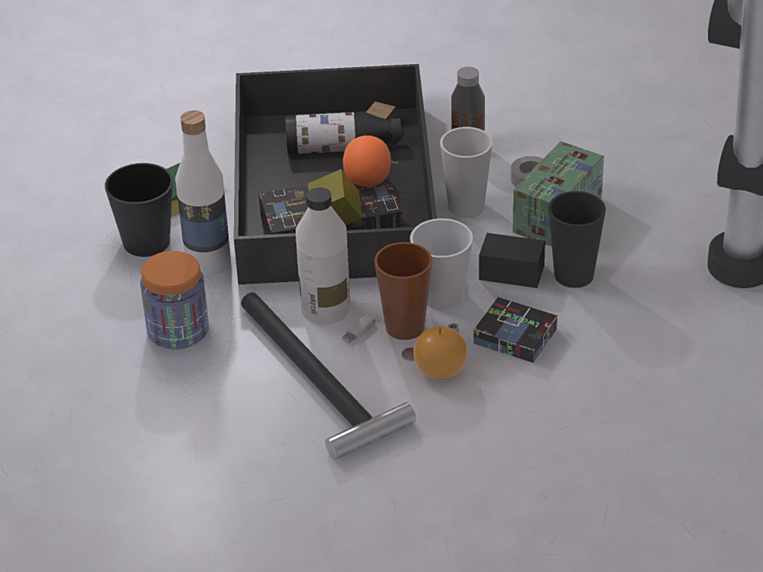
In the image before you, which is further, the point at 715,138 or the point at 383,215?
the point at 715,138

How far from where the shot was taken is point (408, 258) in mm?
2442

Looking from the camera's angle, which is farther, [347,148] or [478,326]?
[347,148]

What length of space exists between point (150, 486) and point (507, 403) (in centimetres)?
43.6

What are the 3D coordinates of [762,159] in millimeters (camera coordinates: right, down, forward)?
(464, -154, 2399)

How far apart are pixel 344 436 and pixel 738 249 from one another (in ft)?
1.901

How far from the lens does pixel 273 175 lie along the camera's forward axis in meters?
2.724

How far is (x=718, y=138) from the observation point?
2765 mm

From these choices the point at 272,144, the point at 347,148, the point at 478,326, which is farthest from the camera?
the point at 272,144

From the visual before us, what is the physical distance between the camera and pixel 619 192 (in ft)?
8.781

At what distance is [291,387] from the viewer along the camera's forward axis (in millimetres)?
2395

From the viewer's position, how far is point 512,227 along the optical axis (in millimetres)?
2624

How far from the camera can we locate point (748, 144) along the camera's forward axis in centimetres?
238.3

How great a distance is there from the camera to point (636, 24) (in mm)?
2998

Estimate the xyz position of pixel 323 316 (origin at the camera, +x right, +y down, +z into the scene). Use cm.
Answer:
(-7.3, 3.8, 247.5)

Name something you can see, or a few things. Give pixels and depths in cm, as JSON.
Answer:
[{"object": "cup", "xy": [404, 287], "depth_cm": 239.0}]

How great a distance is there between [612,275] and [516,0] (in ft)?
2.238

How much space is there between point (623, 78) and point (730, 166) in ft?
1.648
